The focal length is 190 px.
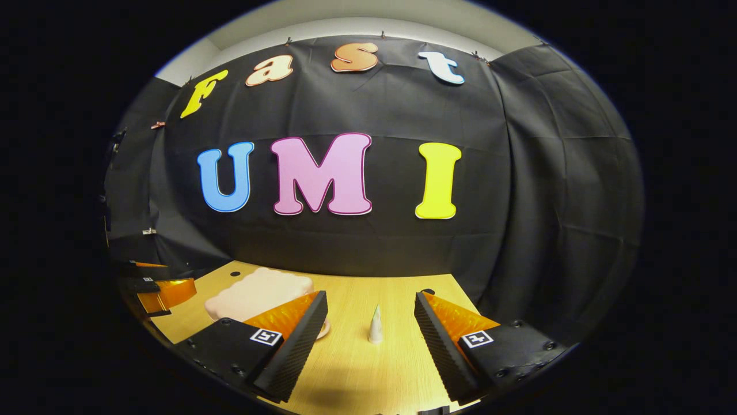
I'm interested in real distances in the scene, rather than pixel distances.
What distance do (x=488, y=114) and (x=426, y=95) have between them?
30.5 centimetres

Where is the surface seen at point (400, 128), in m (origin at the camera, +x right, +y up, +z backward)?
(0.109, 0.333, -0.577)

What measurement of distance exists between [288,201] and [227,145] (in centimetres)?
39.0

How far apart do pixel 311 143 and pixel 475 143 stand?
62.2cm

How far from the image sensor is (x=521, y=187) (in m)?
0.580

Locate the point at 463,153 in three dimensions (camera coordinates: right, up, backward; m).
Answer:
(0.355, 0.257, -0.601)

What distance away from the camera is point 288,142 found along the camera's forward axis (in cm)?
55.7

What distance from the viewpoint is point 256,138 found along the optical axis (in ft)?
1.795

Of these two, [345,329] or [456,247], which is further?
[456,247]

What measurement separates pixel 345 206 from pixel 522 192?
2.393ft

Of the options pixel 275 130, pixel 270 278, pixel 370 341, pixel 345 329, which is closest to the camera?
pixel 370 341

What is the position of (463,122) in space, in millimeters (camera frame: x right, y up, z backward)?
(375, 407, -582)

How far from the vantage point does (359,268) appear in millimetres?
720

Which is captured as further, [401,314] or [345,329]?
[401,314]

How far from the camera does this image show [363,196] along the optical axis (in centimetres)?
60.8

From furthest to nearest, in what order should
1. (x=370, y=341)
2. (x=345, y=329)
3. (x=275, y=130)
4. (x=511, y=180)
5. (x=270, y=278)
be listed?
(x=511, y=180)
(x=275, y=130)
(x=270, y=278)
(x=345, y=329)
(x=370, y=341)

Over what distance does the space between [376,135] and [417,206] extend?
309 millimetres

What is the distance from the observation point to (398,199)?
24.33 inches

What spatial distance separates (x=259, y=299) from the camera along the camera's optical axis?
0.367m

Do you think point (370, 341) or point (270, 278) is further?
point (270, 278)

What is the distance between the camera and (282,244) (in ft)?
2.216

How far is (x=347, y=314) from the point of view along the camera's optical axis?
1.639 feet

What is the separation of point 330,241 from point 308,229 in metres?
0.094
